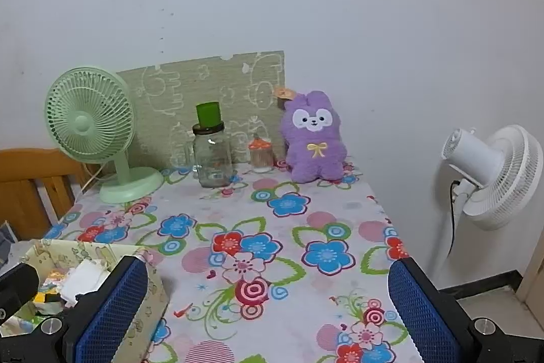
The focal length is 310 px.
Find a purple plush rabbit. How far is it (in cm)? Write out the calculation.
Position in the image: (315, 138)
Edges: (282, 138), (340, 132)
Size in pixels = √((340 - 282)² + (138 - 132)²) = 58 px
Real size ≈ 13.6 cm
Distance = focal length · real size / size in pixels = 310 · 13.6 / 58 = 72.7 cm
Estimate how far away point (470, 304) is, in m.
1.080
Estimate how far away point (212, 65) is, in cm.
74.3
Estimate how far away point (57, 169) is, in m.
0.814
